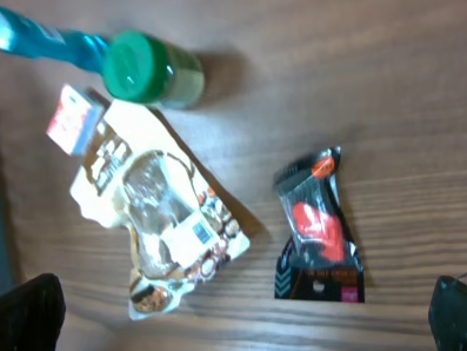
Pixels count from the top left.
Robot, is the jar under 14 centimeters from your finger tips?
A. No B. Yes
A

